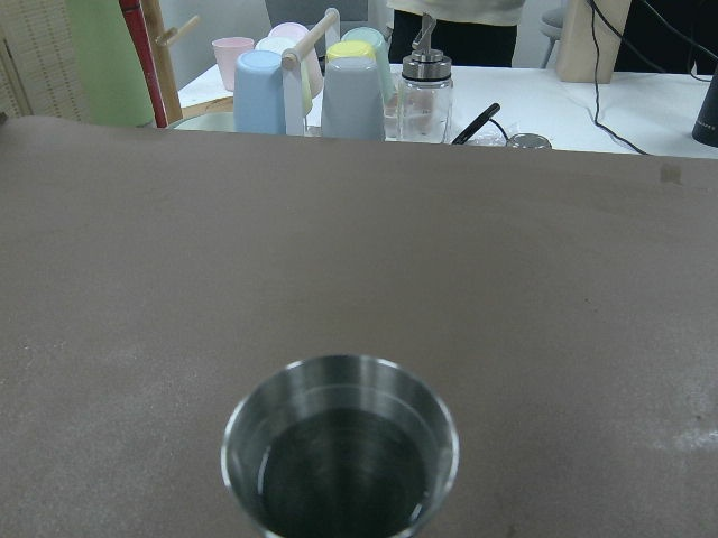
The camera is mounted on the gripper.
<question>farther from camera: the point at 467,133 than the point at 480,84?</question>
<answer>no</answer>
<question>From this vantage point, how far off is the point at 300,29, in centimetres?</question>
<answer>66.4 cm</answer>
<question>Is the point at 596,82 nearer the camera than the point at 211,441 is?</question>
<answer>no</answer>
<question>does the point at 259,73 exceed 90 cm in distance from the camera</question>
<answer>no</answer>
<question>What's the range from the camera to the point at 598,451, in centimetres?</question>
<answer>23.4 cm</answer>
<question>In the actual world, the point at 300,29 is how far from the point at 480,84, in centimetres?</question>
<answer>46.9 cm</answer>
